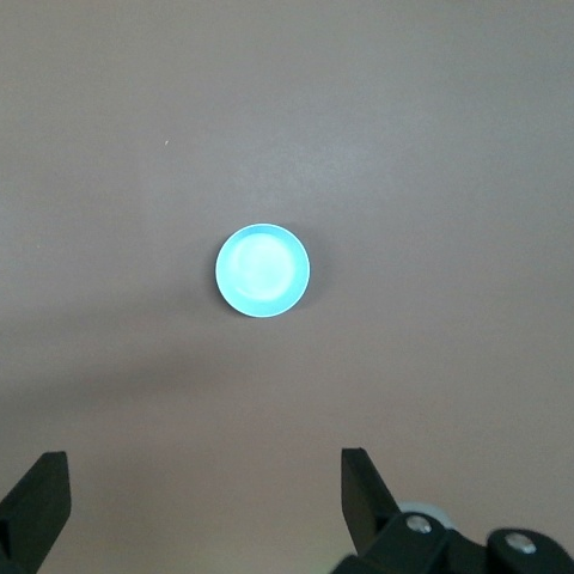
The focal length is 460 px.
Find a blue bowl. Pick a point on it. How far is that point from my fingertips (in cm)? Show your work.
Where the fingertips would meet: pixel (205, 457), depth ≈ 16.4 cm
Blue bowl: pixel (263, 263), depth ≈ 63.6 cm
Ahead = object depth − fingertip depth = 63.6 − 16.4 = 47.2 cm
Right of the fingertips ≈ 4.8 cm
Down from the fingertips ≈ -9.4 cm
Total distance = √(ahead² + right² + down²) = √(47.2² + 4.8² + (-9.4)²) = 48.4 cm
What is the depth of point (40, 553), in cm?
12.6
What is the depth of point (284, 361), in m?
0.656
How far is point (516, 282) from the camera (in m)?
0.641
